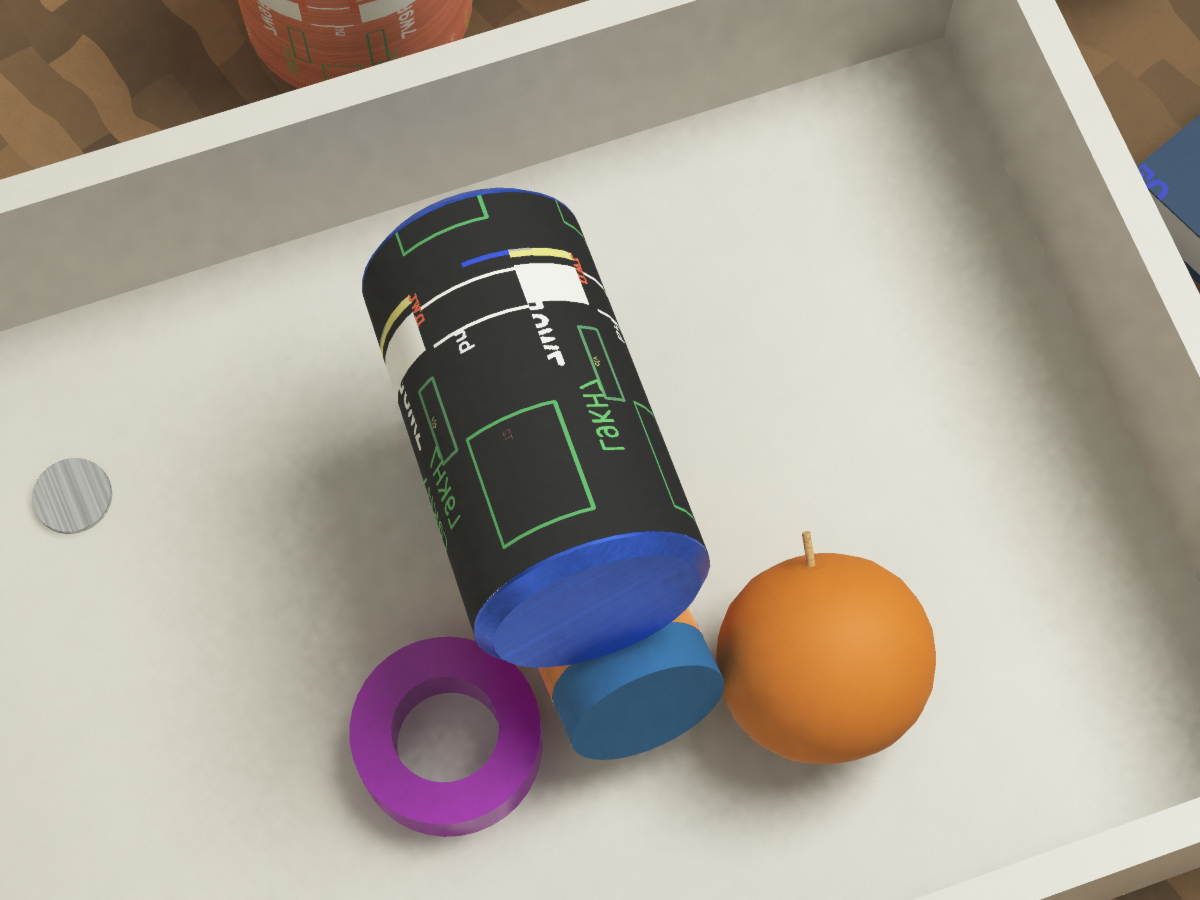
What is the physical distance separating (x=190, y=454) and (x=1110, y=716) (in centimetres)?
30.0

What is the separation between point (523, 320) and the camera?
58.7 centimetres

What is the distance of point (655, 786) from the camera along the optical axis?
26.07 inches

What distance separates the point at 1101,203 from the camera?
2.171 feet

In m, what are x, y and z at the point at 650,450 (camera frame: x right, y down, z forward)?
(0.013, 0.000, 0.581)

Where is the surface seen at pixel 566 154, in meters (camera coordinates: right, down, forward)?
(-0.011, -0.100, 0.739)

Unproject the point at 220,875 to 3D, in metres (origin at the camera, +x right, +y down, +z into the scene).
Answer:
(-0.113, 0.127, 0.654)

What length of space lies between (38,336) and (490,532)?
22.5 cm

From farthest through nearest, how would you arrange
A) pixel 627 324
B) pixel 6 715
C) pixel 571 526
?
pixel 627 324, pixel 6 715, pixel 571 526

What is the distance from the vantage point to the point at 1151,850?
0.582 meters

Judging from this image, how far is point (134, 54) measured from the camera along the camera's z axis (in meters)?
0.758

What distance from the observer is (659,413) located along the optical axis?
70.6cm

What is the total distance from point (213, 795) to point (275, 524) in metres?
0.088

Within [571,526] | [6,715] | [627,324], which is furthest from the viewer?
[627,324]

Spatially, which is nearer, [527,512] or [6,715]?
[527,512]

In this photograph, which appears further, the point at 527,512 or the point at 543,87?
the point at 543,87

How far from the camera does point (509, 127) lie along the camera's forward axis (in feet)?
2.328

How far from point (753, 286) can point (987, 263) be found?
0.255 ft

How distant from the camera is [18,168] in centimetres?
74.3

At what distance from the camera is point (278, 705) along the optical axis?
67.2 centimetres

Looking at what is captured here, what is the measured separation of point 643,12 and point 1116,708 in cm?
25.8

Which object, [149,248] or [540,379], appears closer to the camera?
[540,379]

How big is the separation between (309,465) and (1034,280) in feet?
0.802
